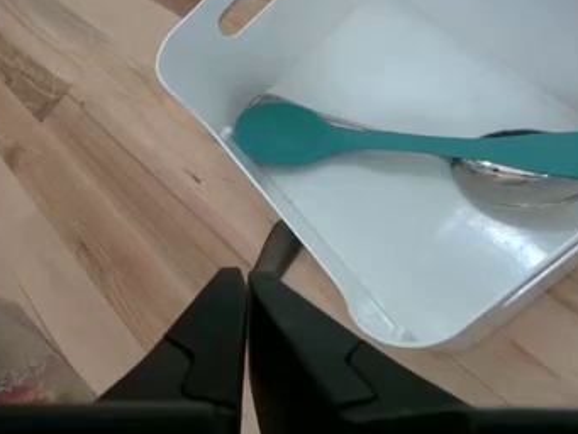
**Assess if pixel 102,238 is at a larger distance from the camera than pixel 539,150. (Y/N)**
Y.

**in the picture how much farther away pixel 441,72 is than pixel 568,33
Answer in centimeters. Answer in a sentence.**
The gap is 7 centimetres.

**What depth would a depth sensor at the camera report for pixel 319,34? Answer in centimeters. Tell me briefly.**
Roughly 33 centimetres.

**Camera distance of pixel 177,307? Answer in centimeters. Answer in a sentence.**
The depth is 31 centimetres.

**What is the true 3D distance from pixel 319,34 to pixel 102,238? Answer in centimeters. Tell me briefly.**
approx 19 centimetres

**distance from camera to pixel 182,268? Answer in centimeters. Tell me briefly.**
Around 32 centimetres.

